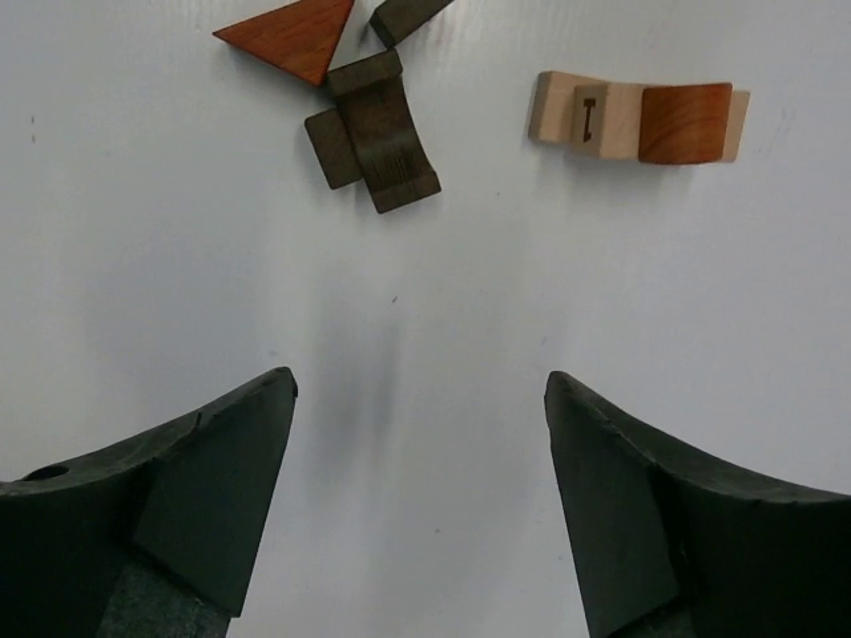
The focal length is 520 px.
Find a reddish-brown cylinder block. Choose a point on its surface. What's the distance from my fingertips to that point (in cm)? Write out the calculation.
Where the fingertips would meet: pixel (417, 381), depth ≈ 14.9 cm
Reddish-brown cylinder block: pixel (684, 118), depth ≈ 20.3 cm
Ahead = object depth - fingertip depth = 20.3 - 14.9 = 5.4 cm
Right of the fingertips ≈ 10.2 cm
Down from the fingertips ≈ -9.6 cm
Distance = √(ahead² + right² + down²) = √(5.4² + 10.2² + (-9.6)²) = 15.0 cm
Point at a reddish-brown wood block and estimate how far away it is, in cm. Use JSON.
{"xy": [297, 36], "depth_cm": 19.4}
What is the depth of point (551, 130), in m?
0.240
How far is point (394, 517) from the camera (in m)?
0.328
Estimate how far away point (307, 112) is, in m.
0.231
